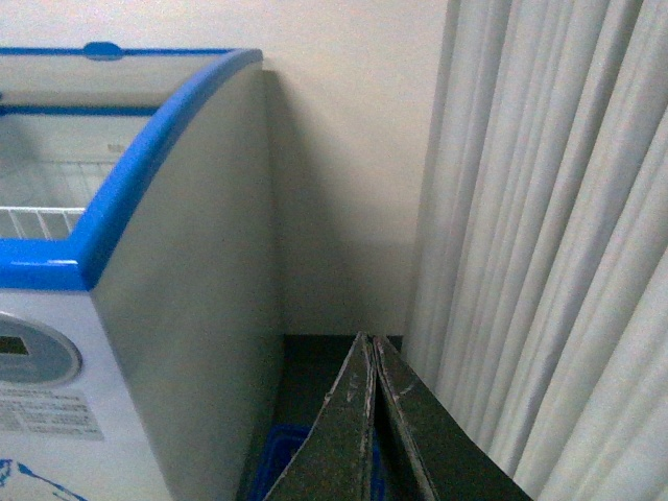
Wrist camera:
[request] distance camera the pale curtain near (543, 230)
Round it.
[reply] 15 in
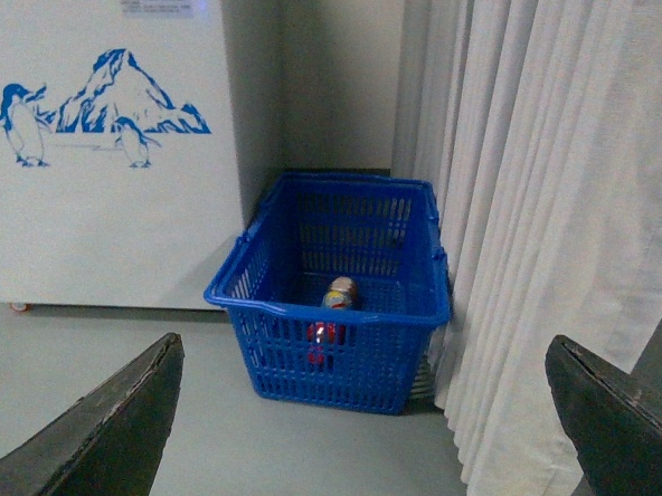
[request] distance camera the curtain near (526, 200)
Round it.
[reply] 17 in
